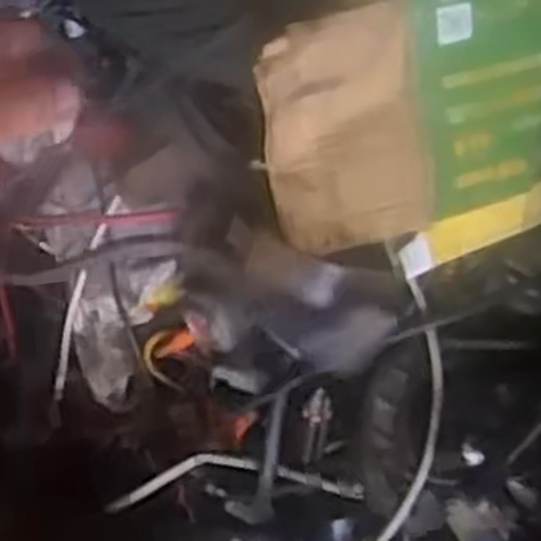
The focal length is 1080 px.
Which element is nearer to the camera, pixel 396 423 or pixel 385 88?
pixel 385 88

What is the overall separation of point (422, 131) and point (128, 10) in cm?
16.1

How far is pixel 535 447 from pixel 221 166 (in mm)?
217

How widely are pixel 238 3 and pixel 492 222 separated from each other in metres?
0.157

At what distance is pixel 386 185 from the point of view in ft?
1.613

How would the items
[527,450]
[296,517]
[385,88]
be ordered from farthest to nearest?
1. [296,517]
2. [527,450]
3. [385,88]

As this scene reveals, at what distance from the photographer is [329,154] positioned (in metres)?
0.489

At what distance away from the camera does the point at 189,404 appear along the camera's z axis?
2.377ft

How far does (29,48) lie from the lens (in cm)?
43.3

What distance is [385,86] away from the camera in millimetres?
482

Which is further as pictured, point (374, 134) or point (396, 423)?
point (396, 423)

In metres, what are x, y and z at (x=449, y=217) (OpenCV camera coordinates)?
(0.082, -0.025, 0.505)

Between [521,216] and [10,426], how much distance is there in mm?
375

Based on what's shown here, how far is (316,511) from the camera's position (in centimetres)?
61.9

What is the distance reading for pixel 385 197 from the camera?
49.2cm

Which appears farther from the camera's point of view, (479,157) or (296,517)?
(296,517)

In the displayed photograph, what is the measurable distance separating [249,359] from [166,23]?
20.0 cm

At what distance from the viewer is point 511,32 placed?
485 millimetres

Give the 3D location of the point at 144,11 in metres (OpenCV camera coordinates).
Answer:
(-0.063, -0.129, 0.527)

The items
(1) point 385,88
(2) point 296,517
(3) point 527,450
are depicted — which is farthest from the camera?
(2) point 296,517

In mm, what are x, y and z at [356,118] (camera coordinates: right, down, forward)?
(39, -69, 487)

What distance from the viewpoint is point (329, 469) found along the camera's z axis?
0.565 metres

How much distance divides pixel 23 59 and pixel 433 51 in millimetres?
180
